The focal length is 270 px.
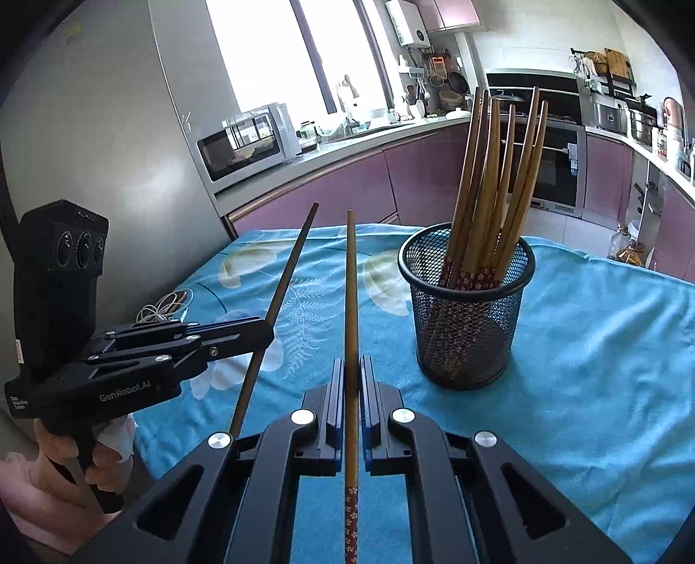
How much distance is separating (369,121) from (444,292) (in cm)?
183.4

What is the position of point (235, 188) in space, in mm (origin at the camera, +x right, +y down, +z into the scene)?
(-378, -374, 776)

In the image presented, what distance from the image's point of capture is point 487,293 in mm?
119

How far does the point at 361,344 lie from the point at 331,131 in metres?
1.468

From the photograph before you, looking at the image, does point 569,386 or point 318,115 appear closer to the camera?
point 569,386

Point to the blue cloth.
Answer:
(608, 347)

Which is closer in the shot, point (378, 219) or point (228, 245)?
point (228, 245)

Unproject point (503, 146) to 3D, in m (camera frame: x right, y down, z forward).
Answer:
(1.240, -1.235, 1.610)

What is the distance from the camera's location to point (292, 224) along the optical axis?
815 mm

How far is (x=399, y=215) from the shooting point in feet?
3.942

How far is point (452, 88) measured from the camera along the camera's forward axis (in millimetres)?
1788

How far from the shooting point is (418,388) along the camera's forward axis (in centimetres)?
19.3

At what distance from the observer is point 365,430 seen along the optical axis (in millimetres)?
76

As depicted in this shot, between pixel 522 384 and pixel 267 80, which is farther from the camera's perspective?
pixel 267 80

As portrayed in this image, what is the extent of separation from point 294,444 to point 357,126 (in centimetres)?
174.7

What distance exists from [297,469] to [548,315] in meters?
0.247

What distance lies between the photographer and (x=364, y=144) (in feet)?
2.997

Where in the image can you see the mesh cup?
[467, 304]

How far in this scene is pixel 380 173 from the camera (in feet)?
3.359
